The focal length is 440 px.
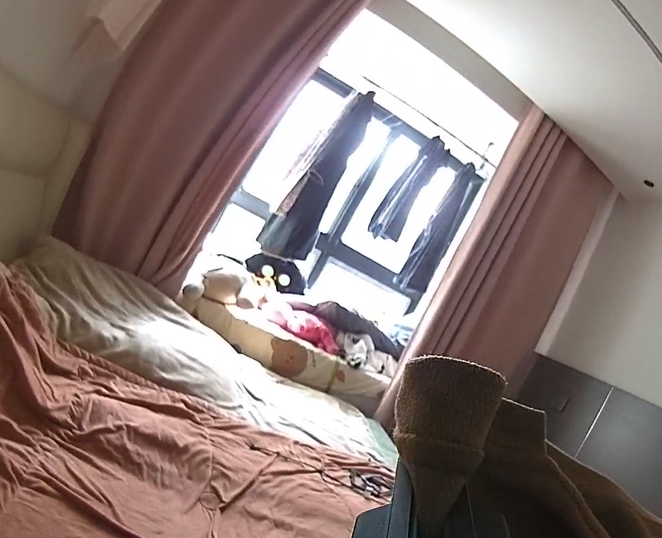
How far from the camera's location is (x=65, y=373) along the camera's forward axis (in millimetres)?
986

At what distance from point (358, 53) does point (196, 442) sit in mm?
2169

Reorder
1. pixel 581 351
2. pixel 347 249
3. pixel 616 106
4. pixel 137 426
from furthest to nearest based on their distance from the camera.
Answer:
1. pixel 347 249
2. pixel 581 351
3. pixel 616 106
4. pixel 137 426

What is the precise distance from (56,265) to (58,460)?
877mm

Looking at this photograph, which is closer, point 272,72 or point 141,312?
point 141,312

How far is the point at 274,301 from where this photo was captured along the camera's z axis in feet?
7.63

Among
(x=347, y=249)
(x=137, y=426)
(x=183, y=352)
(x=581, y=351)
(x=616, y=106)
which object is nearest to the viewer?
(x=137, y=426)

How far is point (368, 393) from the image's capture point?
2.19 metres

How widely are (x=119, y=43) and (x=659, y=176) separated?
8.521ft

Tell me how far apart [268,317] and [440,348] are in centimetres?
88.4

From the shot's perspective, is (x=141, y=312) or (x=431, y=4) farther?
(x=431, y=4)

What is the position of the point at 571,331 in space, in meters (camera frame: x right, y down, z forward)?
(1.372, 0.325, 2.230)

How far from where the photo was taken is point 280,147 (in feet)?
7.71

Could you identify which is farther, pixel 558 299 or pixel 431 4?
pixel 558 299

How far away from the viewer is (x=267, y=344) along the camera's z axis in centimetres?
205.7

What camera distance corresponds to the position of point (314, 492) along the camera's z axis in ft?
3.47

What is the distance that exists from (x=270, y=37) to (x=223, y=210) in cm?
80.1

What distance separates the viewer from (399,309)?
2735mm

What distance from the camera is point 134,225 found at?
1.75 meters

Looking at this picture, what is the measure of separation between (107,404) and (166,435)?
0.558ft

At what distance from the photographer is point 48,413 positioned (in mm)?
787

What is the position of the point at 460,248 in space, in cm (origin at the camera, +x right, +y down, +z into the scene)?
(63.1, -11.0, 210.7)

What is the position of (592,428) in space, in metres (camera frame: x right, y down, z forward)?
(1.277, 0.756, 1.771)
